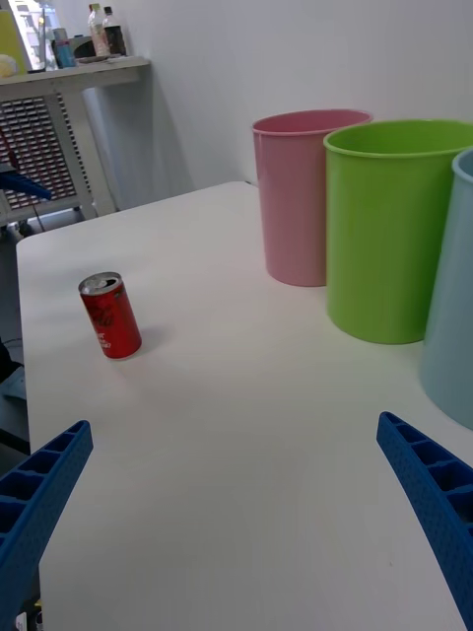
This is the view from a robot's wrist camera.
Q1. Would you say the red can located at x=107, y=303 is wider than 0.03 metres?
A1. yes

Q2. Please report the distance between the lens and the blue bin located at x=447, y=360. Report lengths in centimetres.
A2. 35.1 centimetres

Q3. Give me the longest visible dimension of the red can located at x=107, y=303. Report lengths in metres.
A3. 0.109 metres

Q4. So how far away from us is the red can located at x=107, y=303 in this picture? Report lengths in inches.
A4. 17.6 inches

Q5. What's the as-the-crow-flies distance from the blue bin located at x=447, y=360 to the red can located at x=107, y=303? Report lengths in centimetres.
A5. 35.8 centimetres

